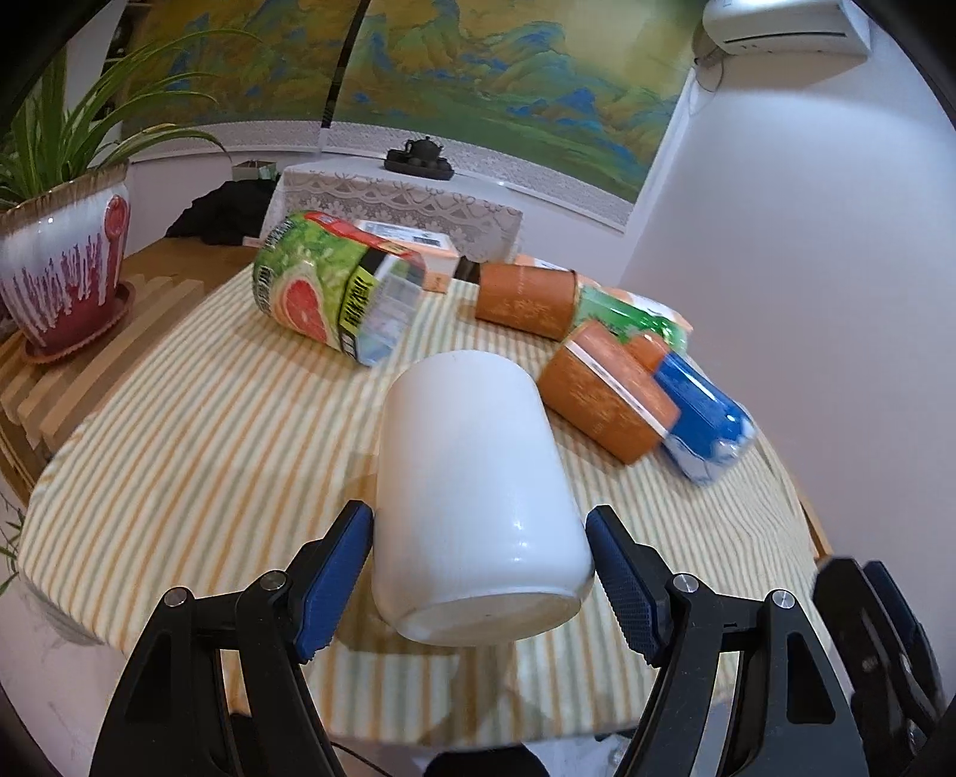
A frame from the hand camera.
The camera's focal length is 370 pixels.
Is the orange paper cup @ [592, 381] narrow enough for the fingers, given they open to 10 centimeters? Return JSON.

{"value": true}

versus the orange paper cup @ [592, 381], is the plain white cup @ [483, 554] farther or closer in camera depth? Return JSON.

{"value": "closer"}

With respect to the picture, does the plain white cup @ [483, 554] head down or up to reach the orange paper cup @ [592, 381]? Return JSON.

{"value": "up"}

